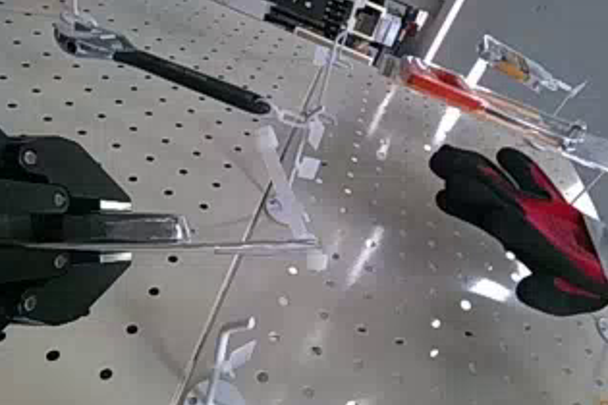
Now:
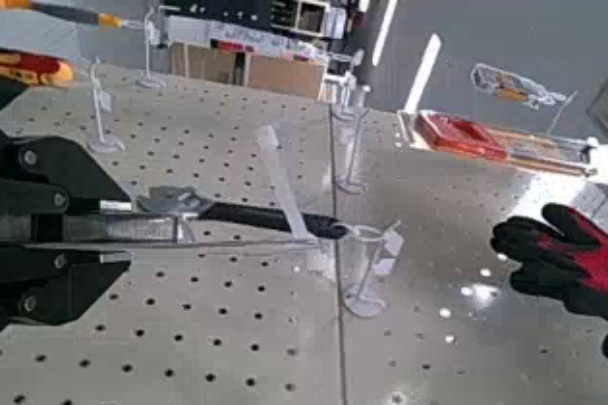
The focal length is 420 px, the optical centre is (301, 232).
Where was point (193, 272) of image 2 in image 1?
[118, 141]
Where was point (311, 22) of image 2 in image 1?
[365, 24]
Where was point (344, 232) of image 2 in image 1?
[267, 110]
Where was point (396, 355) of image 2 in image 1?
[302, 267]
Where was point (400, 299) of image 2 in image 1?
[328, 221]
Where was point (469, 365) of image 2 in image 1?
[378, 295]
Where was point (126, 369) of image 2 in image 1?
hidden
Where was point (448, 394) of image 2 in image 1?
[344, 312]
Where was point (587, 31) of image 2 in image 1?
out of view
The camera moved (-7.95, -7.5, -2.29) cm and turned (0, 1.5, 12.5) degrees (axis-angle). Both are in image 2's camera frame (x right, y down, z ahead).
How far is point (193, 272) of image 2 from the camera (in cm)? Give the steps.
Match in image 1: (118, 141)
Lens distortion: small
Corrected for the turn = (118, 141) rotated by (0, -1.5, -12.5) degrees = (89, 183)
Shift in x = 89 − 193 = -104 px
Pixels from centre = 89 − 301 = -212 px
Depth = (focal length × move right − pixels from centre × move ahead) / shift = (420 × (-7.95) − (-212) × (-2.29)) / (-104) = (-3339 − 485.48) / (-104) = -3824.48 / (-104) = 36.8 cm
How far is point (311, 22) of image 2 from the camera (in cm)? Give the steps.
Match in image 1: (365, 24)
Lens distortion: small
Corrected for the turn = (365, 24) rotated by (0, -1.5, -12.5) degrees = (308, 17)
Shift in y = 17 − 22 = -5 px, too small to triangulate
Depth ≈ 644.3 cm
